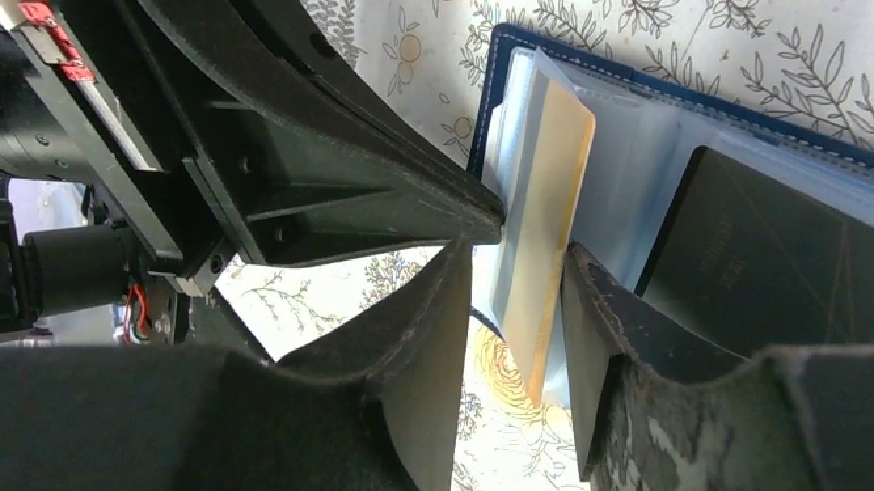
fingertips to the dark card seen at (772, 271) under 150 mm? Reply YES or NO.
YES
